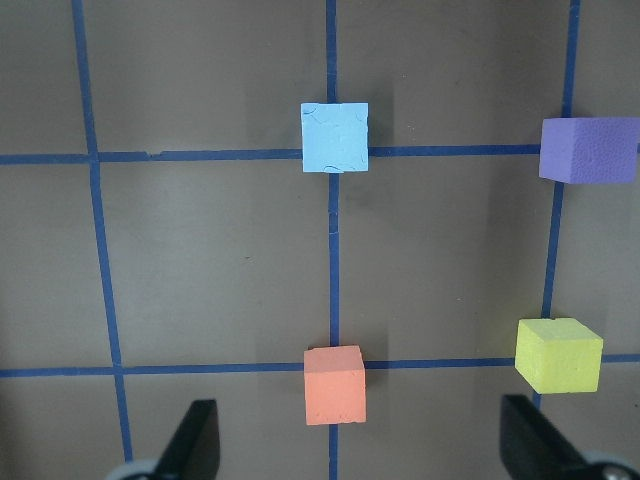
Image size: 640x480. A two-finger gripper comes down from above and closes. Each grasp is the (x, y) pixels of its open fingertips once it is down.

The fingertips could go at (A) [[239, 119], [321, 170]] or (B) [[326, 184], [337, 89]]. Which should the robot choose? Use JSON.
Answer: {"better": "B", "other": "finger_hits_object"}

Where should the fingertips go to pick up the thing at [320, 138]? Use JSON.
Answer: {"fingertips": [[291, 138], [374, 137]]}

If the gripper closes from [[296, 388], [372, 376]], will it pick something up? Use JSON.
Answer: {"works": true}

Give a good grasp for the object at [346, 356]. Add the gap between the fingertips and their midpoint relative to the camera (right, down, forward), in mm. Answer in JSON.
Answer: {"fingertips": [[296, 384], [371, 380]], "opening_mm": 81, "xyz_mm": [14, 150, 495]}

